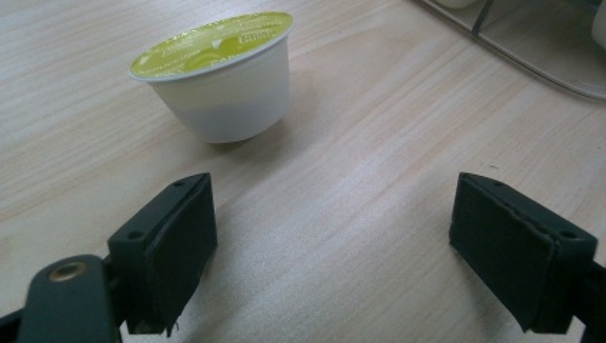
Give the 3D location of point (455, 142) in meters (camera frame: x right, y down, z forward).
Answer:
(0.060, -0.012, 0.122)

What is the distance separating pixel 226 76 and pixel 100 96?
0.08 m

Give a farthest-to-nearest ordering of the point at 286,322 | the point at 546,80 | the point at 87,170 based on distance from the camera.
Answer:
1. the point at 546,80
2. the point at 87,170
3. the point at 286,322

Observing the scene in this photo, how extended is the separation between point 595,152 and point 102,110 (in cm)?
20.0

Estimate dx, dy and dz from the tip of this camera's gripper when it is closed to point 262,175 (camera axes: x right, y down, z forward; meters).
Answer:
(-0.025, -0.006, 0.002)

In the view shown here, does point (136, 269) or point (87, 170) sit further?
point (87, 170)

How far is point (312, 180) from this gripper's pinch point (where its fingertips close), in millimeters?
8

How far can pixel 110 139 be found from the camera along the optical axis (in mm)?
123

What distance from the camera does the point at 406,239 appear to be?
0.10 metres

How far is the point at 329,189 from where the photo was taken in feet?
0.37

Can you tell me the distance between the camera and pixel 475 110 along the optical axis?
130 millimetres

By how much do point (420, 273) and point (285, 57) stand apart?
0.08 meters

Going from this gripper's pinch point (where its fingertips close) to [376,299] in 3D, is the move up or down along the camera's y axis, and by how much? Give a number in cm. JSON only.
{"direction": "down", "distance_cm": 3.2}

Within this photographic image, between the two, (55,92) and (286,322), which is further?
(55,92)

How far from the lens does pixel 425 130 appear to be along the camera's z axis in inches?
4.92

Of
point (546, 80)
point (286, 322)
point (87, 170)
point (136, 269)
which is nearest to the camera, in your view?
point (136, 269)

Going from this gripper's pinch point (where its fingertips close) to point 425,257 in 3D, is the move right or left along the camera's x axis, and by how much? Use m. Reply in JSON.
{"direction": "right", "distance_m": 0.030}

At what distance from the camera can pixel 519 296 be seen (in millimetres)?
66

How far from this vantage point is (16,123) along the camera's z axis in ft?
0.41

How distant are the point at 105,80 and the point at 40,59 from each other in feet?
0.12

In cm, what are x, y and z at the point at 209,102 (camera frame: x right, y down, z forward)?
(-2.7, -2.0, 9.0)

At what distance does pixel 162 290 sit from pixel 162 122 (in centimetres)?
8.3

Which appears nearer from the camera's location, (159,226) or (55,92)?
(159,226)

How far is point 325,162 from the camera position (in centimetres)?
11.8

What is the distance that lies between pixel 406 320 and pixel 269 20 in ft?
0.33

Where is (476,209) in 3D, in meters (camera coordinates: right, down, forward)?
(0.044, 0.010, 0.079)

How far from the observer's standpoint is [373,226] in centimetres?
10.6
